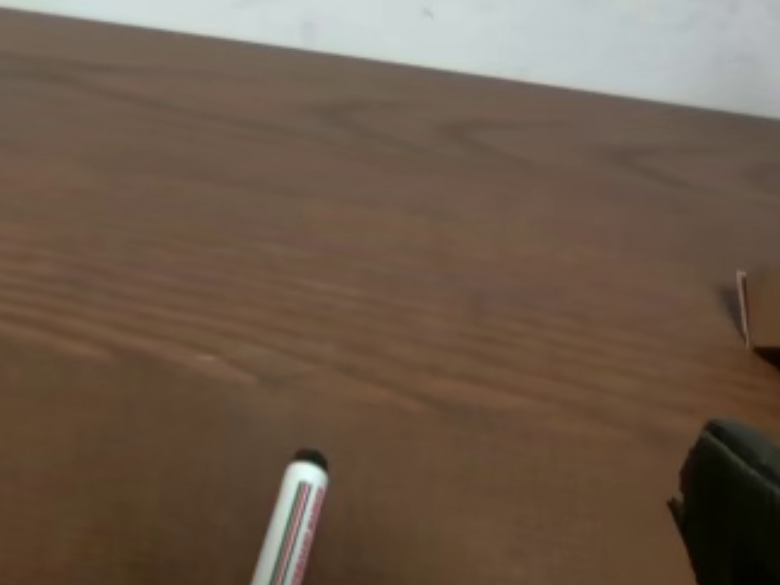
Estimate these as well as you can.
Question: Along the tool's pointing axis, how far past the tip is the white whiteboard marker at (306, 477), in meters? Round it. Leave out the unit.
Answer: 0.13

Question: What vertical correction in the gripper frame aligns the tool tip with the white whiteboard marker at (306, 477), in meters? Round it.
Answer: down 0.14

